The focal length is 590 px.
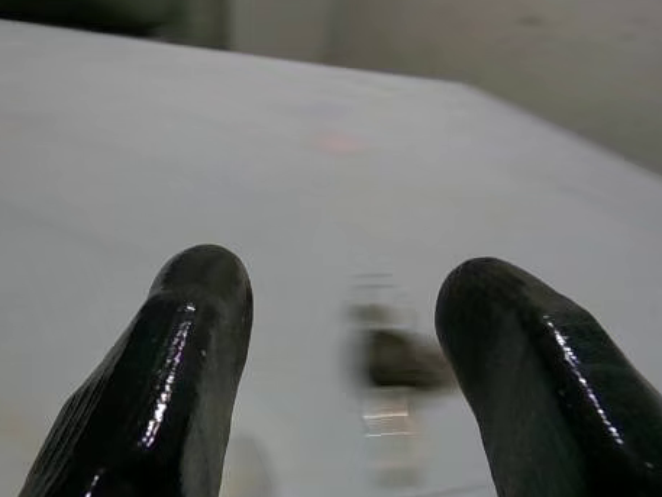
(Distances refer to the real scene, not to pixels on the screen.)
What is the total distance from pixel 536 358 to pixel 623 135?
965mm

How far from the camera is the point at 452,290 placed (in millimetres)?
101

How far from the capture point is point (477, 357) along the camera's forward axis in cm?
9.2

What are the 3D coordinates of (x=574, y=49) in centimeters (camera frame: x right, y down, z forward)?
(40.0, -32.6, 96.5)

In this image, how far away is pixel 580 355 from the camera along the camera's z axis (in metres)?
0.070

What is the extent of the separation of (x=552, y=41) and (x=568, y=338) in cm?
105.5

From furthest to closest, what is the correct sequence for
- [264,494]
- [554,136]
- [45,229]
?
[554,136] > [45,229] > [264,494]

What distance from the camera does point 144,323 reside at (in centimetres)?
7.1

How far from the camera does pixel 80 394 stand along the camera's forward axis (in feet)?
0.212

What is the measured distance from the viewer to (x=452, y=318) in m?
0.101

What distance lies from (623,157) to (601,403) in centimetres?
96.6

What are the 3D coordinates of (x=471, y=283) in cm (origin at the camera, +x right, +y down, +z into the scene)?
(2.2, 0.6, 9.5)

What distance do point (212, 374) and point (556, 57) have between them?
105.8 cm

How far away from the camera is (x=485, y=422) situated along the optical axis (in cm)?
9.1

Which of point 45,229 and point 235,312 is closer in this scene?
point 235,312

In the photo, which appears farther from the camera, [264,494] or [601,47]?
[601,47]

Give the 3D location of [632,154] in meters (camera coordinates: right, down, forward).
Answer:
(0.463, -0.145, 0.912)

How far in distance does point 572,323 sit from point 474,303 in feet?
0.064

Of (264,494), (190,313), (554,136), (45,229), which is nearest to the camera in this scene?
(190,313)

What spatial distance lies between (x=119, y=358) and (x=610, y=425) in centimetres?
5.4

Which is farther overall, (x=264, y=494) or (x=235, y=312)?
(x=264, y=494)

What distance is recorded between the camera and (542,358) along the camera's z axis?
7.1cm

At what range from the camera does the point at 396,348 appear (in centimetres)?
25.6
